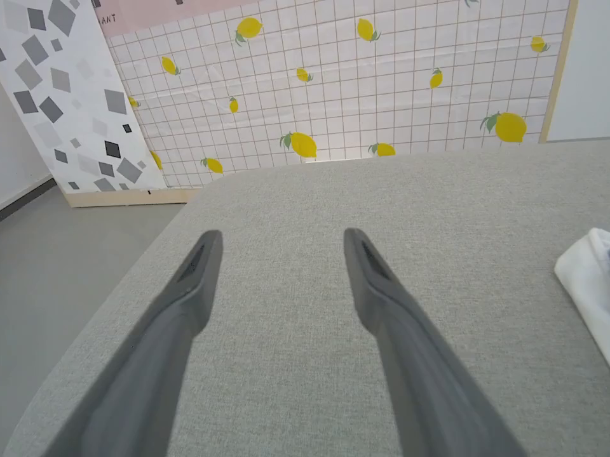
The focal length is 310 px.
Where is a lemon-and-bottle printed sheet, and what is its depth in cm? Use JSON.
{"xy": [272, 83], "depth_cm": 91.8}
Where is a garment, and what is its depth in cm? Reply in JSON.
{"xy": [583, 268], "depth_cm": 20.6}
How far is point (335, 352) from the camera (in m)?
0.226
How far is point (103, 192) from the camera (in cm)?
133.9
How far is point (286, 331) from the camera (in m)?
0.249
